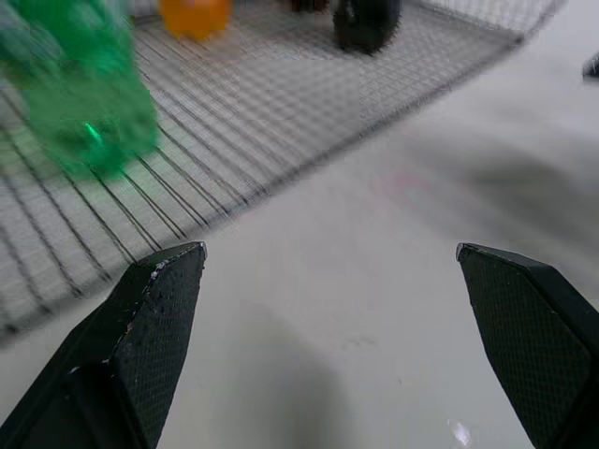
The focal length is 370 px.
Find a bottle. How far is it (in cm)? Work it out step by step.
Position in the image: (194, 19)
Opposite edges: (164, 20), (227, 20)
Apparent size = 227 - 164 = 63 px
Real size ≈ 5.5 cm
Depth = focal length * real size / apparent size = 370 * 5.5 / 63 = 32.3 cm
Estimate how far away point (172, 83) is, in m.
0.28
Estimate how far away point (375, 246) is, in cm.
18.1
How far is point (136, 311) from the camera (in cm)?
6.4
